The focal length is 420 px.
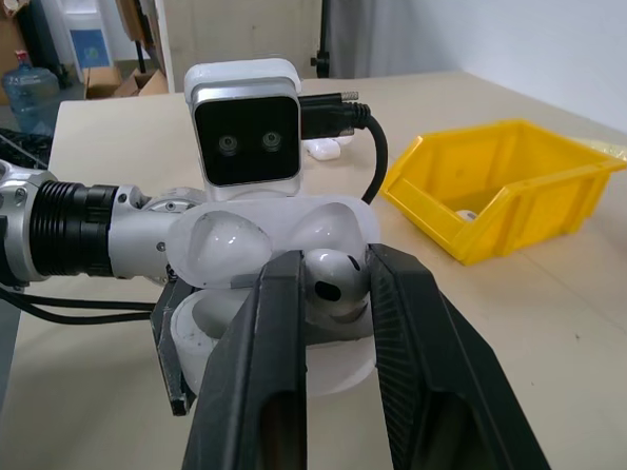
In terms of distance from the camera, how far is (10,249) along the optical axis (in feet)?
0.727

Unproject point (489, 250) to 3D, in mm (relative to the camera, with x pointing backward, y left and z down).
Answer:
(-363, -152, 13)

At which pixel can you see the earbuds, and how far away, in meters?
(333, 286), 0.094 meters

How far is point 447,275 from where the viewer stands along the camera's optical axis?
1.165ft

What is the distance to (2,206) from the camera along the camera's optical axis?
224 millimetres

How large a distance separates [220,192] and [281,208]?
80 millimetres

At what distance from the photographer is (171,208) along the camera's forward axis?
25.0cm

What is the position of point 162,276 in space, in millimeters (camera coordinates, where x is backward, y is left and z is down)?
(-246, 88, 24)

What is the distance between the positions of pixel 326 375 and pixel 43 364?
0.241 meters

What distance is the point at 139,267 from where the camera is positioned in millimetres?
239

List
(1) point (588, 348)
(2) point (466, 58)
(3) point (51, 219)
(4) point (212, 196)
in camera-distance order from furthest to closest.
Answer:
(2) point (466, 58)
(1) point (588, 348)
(3) point (51, 219)
(4) point (212, 196)

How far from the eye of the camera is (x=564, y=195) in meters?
0.365

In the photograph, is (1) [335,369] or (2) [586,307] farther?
(2) [586,307]

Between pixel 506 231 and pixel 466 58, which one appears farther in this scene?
pixel 466 58

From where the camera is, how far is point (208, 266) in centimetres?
10.9

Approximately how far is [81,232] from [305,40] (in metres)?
1.097

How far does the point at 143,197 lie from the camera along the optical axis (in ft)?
0.846

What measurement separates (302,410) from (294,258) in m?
0.037
